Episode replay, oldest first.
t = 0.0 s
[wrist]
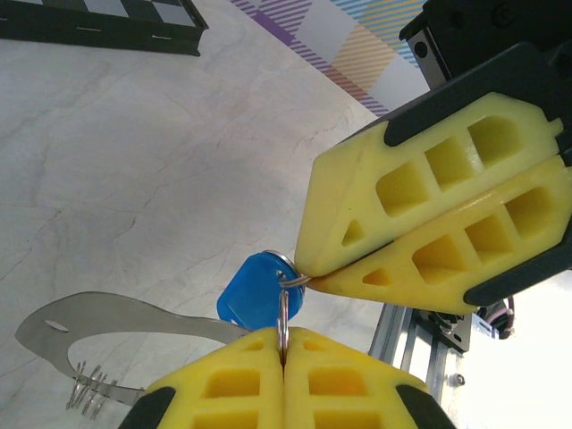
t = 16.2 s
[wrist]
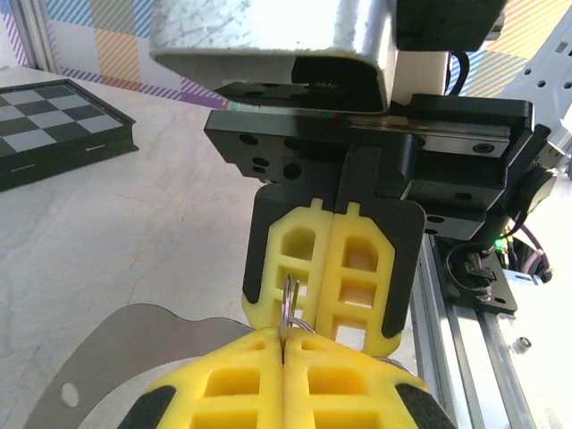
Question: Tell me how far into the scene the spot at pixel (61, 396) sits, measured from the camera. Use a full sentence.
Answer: The camera depth at the spot at pixel (61, 396) is 22.6 centimeters.

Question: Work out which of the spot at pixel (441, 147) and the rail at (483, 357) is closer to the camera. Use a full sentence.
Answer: Comparing the spot at pixel (441, 147) with the rail at (483, 357), the nearer to the camera is the spot at pixel (441, 147).

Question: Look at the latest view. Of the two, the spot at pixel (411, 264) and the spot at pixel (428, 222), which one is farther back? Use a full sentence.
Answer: Out of the spot at pixel (411, 264) and the spot at pixel (428, 222), the one further from the camera is the spot at pixel (428, 222).

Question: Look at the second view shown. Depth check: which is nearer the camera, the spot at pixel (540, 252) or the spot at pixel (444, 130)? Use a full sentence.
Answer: Of the spot at pixel (444, 130) and the spot at pixel (540, 252), the one nearer the lens is the spot at pixel (444, 130).

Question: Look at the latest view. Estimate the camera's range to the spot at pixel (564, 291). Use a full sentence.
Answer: Seen from the camera, the spot at pixel (564, 291) lies at a depth of 37.9 centimeters.

